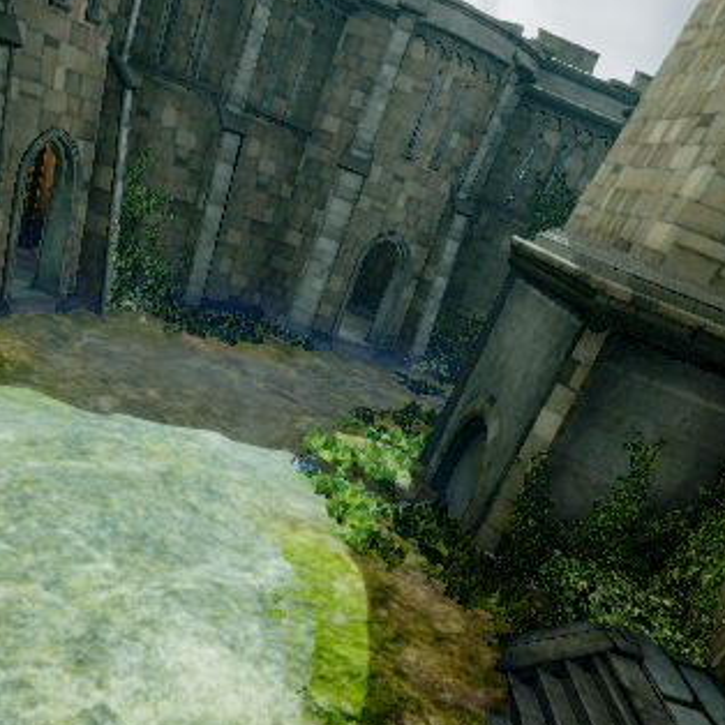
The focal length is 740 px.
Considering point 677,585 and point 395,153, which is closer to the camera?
point 677,585

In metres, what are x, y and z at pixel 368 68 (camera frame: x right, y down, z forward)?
(0.01, -8.43, 24.11)

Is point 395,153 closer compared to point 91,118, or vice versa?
point 91,118

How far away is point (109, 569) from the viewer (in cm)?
820

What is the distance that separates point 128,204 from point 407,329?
10.5 meters

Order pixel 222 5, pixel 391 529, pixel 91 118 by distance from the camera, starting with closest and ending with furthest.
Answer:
1. pixel 391 529
2. pixel 91 118
3. pixel 222 5

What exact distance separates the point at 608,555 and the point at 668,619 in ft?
4.51

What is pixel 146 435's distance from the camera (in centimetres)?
1236

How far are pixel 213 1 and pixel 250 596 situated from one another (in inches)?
673

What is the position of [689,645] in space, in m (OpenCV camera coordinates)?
(4.46, 3.93, 10.06)

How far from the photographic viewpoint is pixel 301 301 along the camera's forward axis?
966 inches

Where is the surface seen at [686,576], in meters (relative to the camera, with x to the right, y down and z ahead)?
(4.82, 3.27, 11.14)

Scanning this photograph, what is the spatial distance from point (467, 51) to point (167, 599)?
20685 mm

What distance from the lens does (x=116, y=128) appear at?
59.5ft

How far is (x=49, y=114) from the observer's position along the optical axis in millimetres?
16221

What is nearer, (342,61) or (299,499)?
(299,499)

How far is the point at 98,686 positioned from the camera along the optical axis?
21.6 feet

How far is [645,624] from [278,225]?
58.6ft

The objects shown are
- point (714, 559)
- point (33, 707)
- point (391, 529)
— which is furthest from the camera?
point (391, 529)

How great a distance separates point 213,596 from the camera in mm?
8488

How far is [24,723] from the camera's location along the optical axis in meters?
5.94

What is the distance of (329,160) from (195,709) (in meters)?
20.3

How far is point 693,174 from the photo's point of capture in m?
11.1
